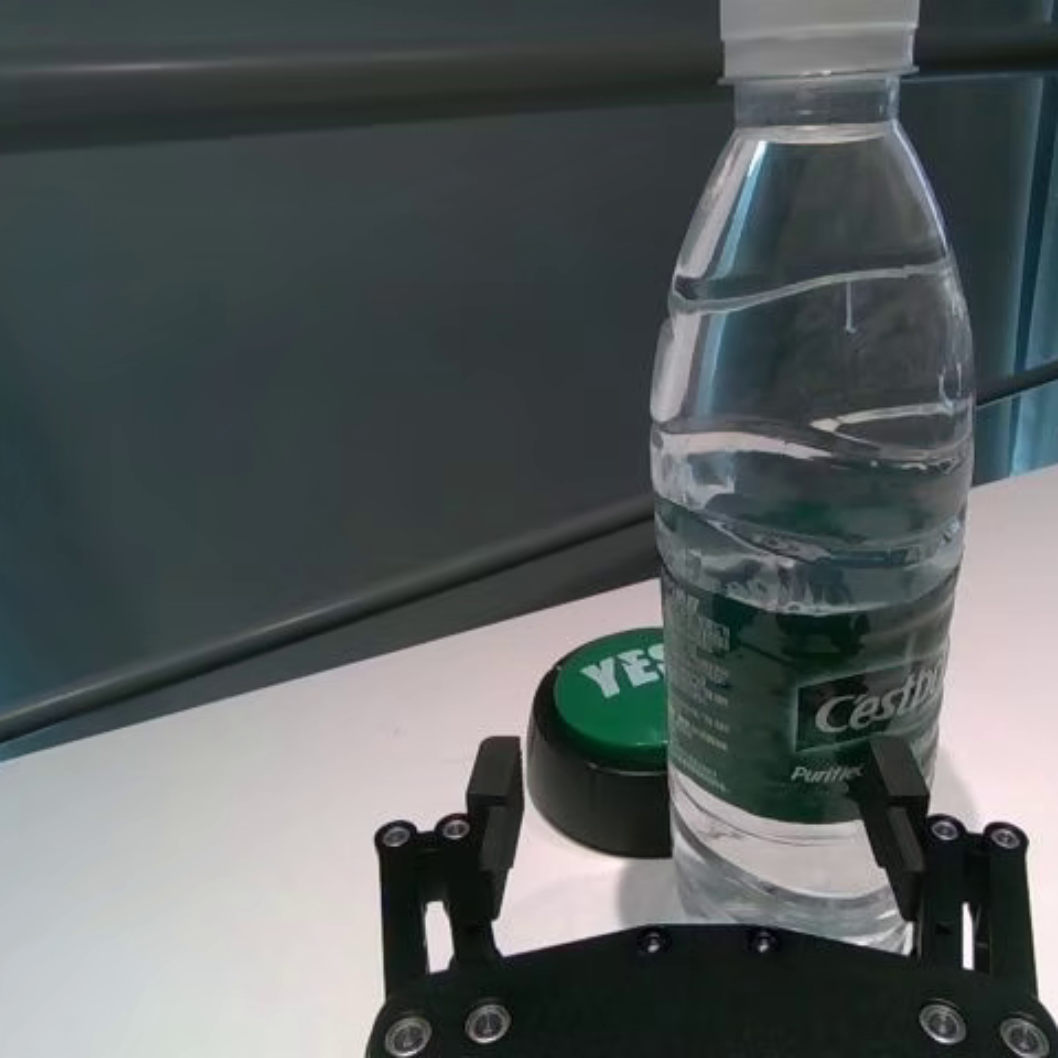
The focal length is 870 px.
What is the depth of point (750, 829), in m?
0.186
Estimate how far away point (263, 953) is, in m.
0.240
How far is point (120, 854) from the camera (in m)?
0.277
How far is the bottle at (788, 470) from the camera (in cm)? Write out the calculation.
Actual span ≈ 5.9 cm
Edge pixels: (650, 466), (970, 477)
Span in the image = √((970 − 650)² + (477 − 466)²) = 320 px
Depth = focal length × actual span ÷ span in the image = 870 × 5.9 ÷ 320 = 16.0 cm
